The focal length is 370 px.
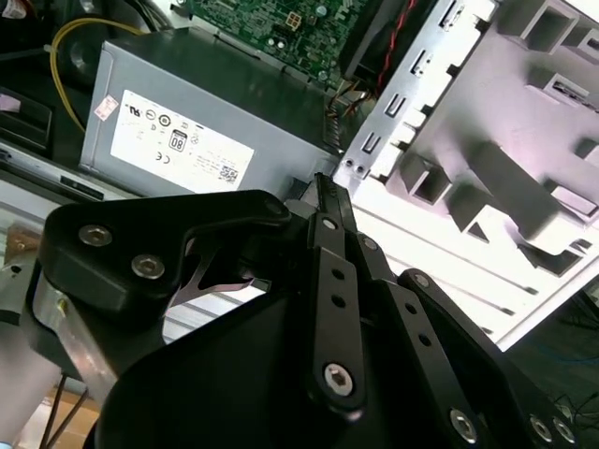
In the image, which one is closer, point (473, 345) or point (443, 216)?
point (473, 345)

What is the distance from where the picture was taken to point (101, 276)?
0.230 feet

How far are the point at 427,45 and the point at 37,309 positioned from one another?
6.88 inches

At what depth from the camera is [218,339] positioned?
0.232 ft

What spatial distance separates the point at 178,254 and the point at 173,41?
0.218 m

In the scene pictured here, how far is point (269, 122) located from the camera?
20.7cm

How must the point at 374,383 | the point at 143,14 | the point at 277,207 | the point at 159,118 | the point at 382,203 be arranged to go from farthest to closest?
the point at 382,203 → the point at 143,14 → the point at 159,118 → the point at 277,207 → the point at 374,383

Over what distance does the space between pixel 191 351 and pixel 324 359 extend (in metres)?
0.024

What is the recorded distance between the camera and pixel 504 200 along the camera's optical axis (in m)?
0.295

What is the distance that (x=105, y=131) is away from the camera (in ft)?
0.702

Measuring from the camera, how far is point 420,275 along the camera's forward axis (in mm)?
124

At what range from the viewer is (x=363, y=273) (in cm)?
11.3

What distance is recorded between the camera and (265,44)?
12.38 inches

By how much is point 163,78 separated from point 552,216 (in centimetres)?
25.0

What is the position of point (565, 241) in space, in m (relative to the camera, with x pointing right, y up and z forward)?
(0.178, -0.014, 0.244)

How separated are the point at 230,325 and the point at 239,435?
22mm

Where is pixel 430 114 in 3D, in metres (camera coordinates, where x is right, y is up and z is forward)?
(0.124, 0.100, 0.346)

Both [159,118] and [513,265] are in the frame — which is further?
[513,265]

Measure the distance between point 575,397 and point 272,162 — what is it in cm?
225.6

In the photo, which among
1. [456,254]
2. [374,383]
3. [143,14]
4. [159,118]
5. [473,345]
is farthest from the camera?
[456,254]

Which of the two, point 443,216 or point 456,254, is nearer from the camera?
point 443,216

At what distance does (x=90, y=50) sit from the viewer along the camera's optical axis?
0.335m

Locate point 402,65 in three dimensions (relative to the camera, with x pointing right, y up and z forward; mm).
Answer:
(49, 72, 172)
